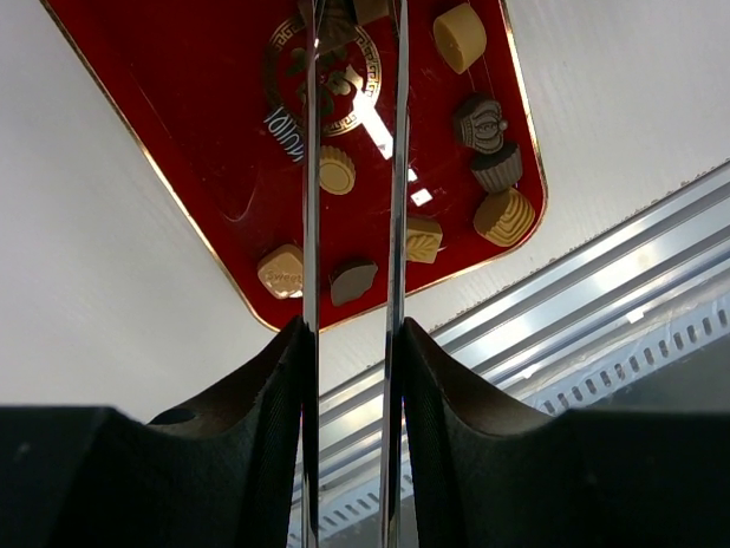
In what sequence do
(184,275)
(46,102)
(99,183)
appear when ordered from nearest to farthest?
(46,102)
(99,183)
(184,275)

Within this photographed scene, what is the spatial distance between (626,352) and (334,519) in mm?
260

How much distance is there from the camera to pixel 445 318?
293mm

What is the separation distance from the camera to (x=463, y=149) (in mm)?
236

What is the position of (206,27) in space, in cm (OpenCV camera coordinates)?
(-6.9, -10.7, 19.9)

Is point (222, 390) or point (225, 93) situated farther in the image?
point (225, 93)

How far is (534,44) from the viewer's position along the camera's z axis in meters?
0.22

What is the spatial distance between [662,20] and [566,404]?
251mm

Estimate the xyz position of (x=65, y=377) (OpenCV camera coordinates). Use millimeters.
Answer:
(-184, 64, 282)

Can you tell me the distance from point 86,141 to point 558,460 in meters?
0.24

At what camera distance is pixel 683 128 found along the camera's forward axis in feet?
0.81

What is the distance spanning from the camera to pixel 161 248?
0.25 m

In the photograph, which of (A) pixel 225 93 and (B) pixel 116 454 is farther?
(A) pixel 225 93

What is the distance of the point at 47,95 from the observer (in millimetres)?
205

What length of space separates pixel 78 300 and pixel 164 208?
7.8cm

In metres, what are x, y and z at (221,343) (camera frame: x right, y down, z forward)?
(-0.088, 0.042, 0.283)

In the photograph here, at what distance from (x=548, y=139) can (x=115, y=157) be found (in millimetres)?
219

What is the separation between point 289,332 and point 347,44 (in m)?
0.14

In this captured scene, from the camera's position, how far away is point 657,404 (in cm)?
35.6

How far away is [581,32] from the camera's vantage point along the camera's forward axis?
0.718 feet

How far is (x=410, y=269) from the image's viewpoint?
10.17 inches

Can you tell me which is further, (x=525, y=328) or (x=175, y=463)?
(x=525, y=328)

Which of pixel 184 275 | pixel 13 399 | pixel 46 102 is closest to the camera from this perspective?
pixel 46 102
